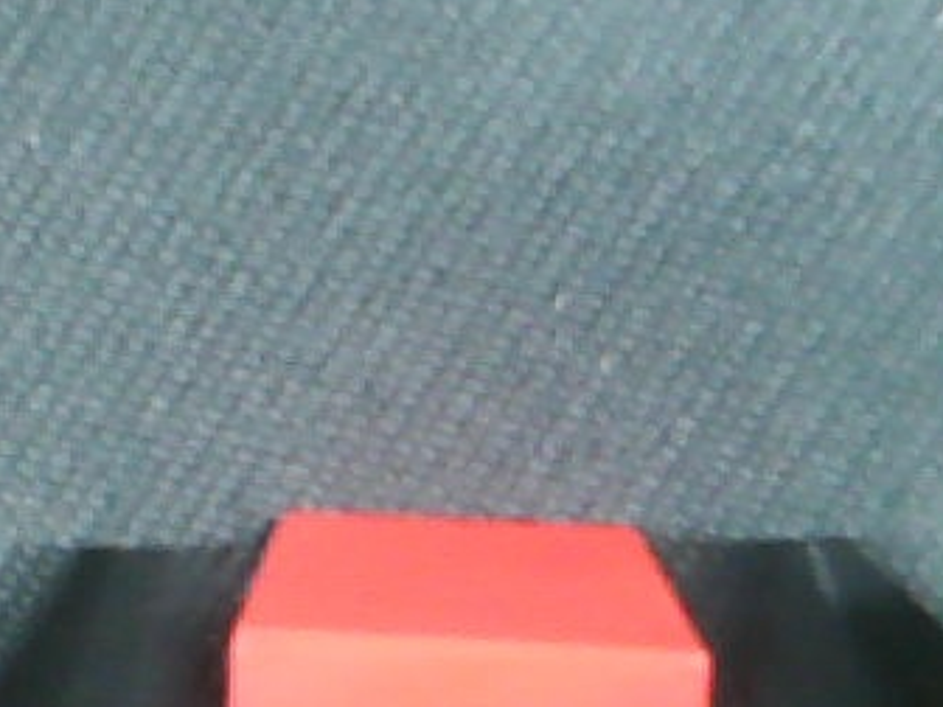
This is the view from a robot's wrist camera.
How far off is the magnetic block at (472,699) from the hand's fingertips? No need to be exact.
3 cm
